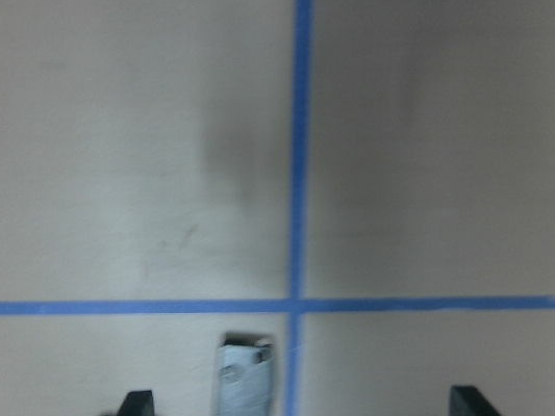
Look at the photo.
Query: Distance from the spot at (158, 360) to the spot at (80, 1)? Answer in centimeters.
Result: 22.7 cm.
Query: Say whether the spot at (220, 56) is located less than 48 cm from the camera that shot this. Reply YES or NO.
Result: YES.
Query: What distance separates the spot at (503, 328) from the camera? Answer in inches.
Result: 13.0 in.
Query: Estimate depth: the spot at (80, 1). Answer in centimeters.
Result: 26.7 cm.
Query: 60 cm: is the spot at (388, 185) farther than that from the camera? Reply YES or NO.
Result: NO.
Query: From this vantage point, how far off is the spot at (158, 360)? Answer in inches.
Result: 12.7 in.
